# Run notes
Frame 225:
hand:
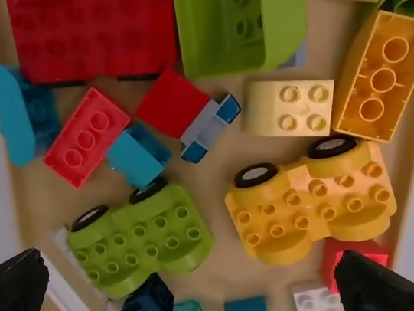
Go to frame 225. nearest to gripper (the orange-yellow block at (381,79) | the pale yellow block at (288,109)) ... the pale yellow block
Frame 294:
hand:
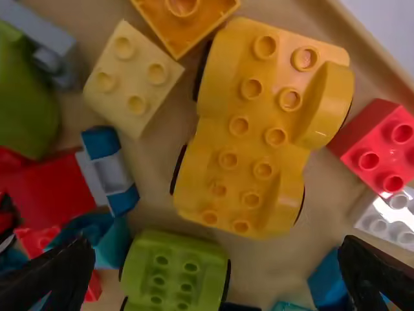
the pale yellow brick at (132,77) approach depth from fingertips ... 42 mm
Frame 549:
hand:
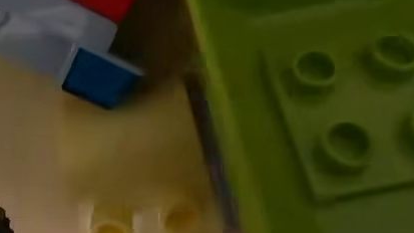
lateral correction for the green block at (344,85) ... right
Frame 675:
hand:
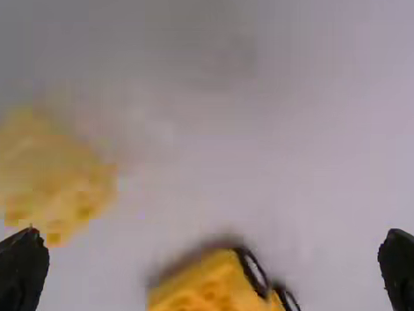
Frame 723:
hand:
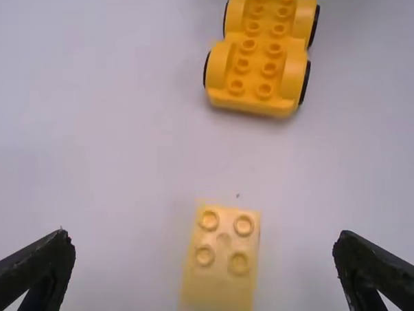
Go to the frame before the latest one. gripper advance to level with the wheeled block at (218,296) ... 42 mm
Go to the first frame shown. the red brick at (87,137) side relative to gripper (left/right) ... left
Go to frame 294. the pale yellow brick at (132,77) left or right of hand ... left
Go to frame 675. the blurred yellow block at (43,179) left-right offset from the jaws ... left by 59 mm
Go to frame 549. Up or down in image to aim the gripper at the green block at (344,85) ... up
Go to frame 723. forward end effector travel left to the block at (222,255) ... 17 mm
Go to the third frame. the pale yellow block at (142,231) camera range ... 92 mm
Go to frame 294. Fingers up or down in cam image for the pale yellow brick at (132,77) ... up
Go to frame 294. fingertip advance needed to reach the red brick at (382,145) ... 28 mm
